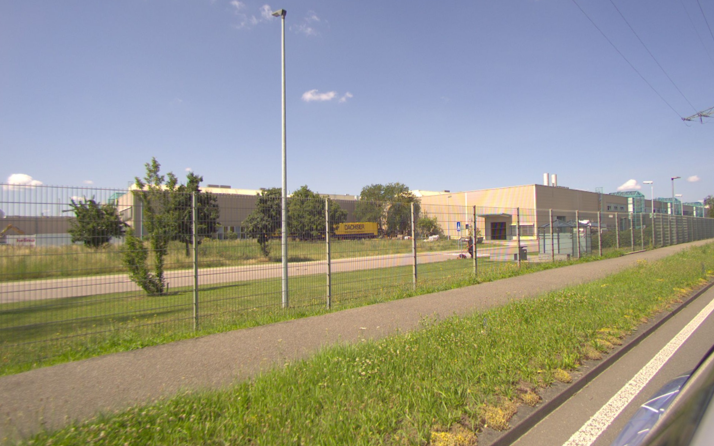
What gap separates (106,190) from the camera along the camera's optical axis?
4858mm

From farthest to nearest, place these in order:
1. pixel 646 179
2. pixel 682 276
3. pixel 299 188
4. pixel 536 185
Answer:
pixel 536 185 → pixel 299 188 → pixel 646 179 → pixel 682 276

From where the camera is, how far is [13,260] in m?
22.3

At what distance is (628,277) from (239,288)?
38.1 feet

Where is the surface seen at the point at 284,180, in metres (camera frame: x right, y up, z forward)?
(-1.90, 1.08, 9.82)

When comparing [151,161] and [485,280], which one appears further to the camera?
[151,161]

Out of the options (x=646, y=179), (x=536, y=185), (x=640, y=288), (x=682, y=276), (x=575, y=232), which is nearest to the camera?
(x=640, y=288)

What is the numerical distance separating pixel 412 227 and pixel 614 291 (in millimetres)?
4084

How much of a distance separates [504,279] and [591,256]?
7.94m

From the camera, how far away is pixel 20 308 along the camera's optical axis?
1123 cm

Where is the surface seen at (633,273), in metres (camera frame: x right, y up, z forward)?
(6.95, -1.23, 9.63)

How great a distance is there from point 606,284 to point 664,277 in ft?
7.77

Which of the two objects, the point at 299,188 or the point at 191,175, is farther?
the point at 299,188

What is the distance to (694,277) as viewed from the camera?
910 centimetres

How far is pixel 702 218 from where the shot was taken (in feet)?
115

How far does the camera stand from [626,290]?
753 centimetres

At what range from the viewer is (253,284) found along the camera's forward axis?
15123 millimetres

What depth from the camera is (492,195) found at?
7847 centimetres

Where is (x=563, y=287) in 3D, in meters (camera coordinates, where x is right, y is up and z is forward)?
(4.10, -1.24, 7.60)

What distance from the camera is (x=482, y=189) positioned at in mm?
80360

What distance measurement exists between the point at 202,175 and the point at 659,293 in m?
32.3

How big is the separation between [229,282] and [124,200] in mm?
12773

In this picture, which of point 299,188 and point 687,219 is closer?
point 687,219
